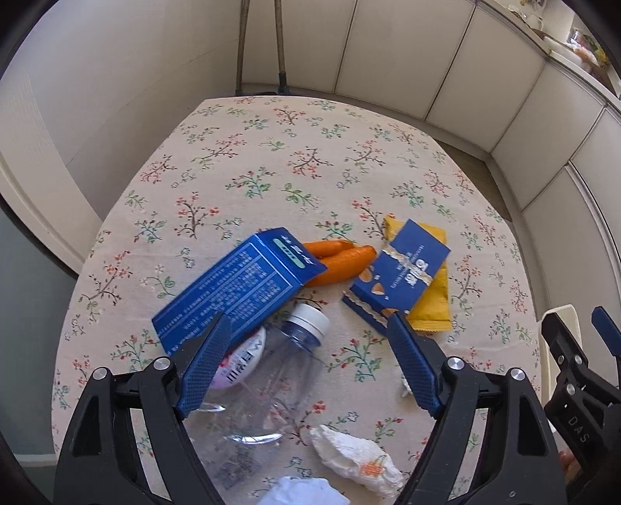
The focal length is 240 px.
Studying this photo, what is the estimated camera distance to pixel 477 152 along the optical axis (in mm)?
897

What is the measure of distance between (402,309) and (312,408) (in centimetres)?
11.2

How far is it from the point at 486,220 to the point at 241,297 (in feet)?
1.24

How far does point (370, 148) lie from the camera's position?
0.32 m

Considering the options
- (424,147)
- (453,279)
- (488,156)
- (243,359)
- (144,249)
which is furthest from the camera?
(488,156)

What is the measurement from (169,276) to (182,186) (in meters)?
0.11

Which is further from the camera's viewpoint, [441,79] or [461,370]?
[441,79]

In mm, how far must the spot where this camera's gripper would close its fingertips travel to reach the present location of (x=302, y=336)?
35

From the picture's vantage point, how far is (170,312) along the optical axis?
146mm

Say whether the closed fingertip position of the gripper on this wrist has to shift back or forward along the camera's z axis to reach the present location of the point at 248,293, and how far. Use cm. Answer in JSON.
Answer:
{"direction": "forward", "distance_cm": 2.7}

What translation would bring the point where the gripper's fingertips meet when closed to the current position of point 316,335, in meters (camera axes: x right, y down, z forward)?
(0.005, 0.022, 0.031)

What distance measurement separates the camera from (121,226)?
0.21 meters

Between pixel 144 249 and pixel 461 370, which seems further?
pixel 144 249

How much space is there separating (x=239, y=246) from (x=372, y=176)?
0.20 m

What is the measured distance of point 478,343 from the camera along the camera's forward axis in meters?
0.21

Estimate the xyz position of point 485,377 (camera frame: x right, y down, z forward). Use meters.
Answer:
(0.065, 0.046, 0.062)

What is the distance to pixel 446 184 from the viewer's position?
330mm

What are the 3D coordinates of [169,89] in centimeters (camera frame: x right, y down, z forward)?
(-33.8, -39.3, 39.9)

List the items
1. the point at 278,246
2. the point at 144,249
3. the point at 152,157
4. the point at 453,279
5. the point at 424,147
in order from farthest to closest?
the point at 424,147
the point at 152,157
the point at 453,279
the point at 144,249
the point at 278,246

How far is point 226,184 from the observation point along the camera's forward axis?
0.844 feet

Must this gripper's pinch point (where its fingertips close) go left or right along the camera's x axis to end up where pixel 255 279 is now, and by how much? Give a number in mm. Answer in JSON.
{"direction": "left", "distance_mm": 38}

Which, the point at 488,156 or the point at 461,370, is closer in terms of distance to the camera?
the point at 461,370

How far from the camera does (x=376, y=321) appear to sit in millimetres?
200

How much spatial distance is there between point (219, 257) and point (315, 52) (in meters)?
0.87

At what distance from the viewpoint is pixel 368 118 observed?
36.3 cm

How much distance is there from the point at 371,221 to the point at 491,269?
0.628 feet

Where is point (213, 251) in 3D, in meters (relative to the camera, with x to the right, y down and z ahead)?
(-0.093, -0.003, 0.218)
